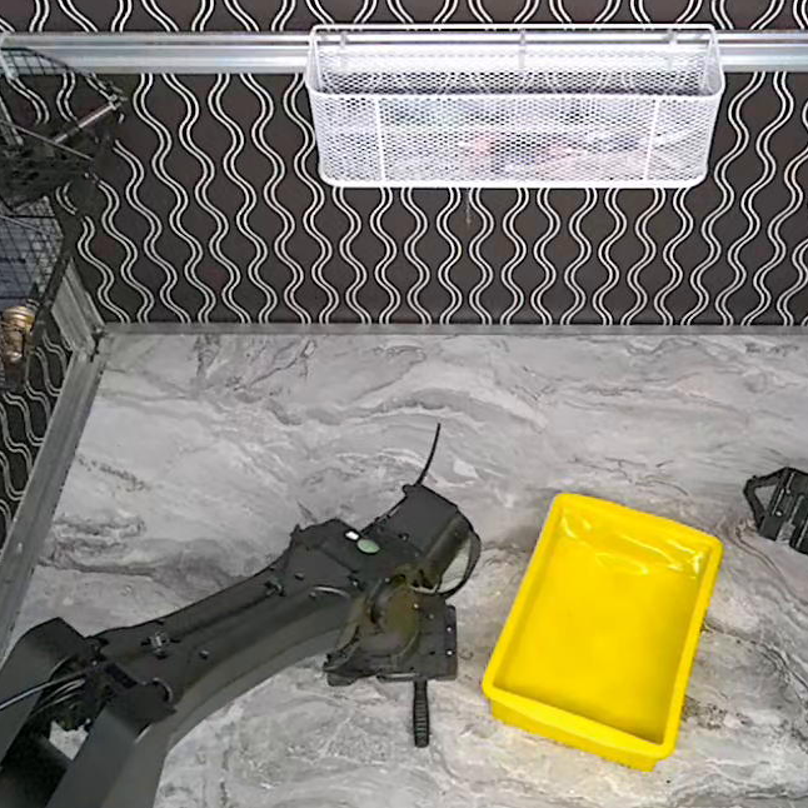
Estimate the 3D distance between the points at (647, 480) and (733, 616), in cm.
18.8
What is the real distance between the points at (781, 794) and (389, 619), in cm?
45.4
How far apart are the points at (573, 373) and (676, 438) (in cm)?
16.1
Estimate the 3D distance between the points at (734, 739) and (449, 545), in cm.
37.1
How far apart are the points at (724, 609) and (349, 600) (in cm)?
50.9
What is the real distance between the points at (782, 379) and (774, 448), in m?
0.112
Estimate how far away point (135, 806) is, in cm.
46.3
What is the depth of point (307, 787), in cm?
86.7
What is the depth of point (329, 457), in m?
1.102
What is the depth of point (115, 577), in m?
1.007
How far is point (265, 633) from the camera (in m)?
0.550
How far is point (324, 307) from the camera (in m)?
1.252
